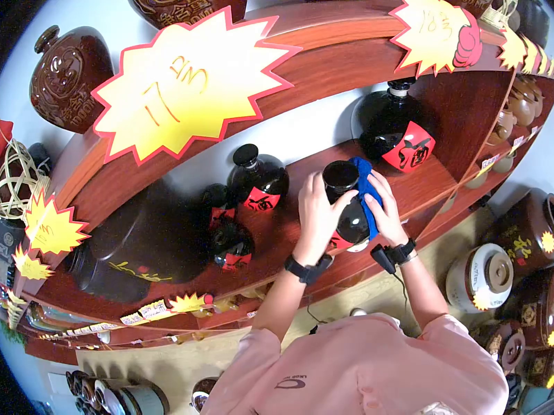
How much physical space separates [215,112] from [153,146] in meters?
0.06

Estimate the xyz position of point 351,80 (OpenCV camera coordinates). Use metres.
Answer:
(0.061, -0.110, 0.150)

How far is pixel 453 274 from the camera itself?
100.9 centimetres

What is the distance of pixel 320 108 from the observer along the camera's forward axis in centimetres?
55.0

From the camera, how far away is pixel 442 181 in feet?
1.60

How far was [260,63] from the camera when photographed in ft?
0.38

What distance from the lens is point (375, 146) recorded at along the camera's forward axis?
0.47m

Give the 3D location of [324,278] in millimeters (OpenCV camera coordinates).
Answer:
(236, 359, 1009)

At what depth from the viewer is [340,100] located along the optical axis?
527 millimetres

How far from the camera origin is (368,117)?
453 mm

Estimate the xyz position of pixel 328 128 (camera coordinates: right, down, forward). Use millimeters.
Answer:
(147, -232, 578)

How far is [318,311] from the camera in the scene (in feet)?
4.61

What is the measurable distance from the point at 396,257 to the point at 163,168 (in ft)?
1.38

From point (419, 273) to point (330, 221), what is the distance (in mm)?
211

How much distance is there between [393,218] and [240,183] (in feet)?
1.16

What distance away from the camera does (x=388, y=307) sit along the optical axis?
1225 millimetres

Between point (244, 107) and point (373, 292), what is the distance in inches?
60.67
